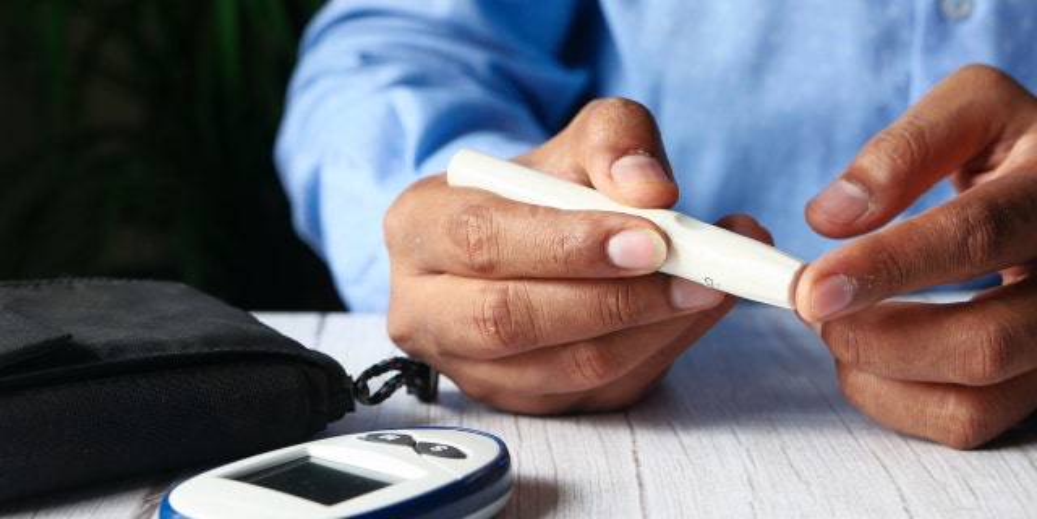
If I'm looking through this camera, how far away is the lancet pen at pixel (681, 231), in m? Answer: ~0.478 m.
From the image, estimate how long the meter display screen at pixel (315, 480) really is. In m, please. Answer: ~0.036 m.
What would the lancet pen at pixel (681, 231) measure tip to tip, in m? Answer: ~0.094 m.
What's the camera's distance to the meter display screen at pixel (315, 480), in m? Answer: ~0.433 m.
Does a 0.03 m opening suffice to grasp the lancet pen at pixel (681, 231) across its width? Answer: Yes.
